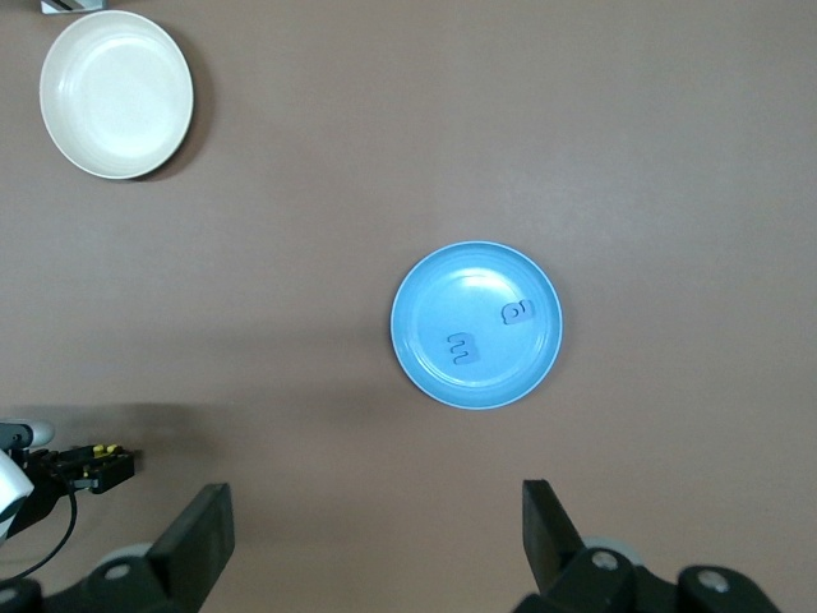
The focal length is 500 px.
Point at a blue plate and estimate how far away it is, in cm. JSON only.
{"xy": [475, 312], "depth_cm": 58.9}
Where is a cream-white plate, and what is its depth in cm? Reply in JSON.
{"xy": [115, 79], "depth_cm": 61.4}
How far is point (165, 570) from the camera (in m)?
0.112
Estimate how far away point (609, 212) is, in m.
0.568
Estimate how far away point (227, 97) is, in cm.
60.5
